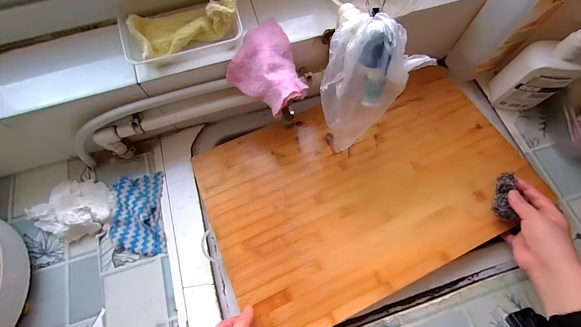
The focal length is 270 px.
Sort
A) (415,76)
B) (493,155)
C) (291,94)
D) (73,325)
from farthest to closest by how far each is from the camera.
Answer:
(415,76), (493,155), (73,325), (291,94)

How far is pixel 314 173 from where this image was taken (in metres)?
0.482

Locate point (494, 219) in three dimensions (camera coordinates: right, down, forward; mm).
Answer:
(329, 91, 432)

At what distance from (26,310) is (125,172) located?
24.8 centimetres

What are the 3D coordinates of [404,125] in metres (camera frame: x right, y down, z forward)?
(0.219, -0.073, 0.516)

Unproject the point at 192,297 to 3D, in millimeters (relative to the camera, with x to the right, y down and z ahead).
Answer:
(-156, 213, 426)

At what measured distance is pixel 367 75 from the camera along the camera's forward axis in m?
0.338

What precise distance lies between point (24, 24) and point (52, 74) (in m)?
0.424

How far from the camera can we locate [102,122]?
429 millimetres

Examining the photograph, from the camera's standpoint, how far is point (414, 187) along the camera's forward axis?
471 millimetres

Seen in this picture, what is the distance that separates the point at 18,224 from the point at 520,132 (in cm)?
94.1

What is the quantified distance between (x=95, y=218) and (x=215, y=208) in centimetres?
19.8

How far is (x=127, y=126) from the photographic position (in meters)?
0.446

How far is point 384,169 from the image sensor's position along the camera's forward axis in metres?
0.480

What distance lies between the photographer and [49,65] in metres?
0.443

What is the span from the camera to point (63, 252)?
1.498 ft

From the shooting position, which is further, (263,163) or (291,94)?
(263,163)

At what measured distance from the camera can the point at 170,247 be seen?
0.454 metres

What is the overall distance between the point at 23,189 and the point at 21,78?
20.8 cm

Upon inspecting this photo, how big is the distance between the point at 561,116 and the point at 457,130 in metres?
0.180

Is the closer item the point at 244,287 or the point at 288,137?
the point at 244,287

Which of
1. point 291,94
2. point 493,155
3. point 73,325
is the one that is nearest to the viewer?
point 291,94

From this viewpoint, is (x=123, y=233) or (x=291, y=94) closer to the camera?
(x=291, y=94)
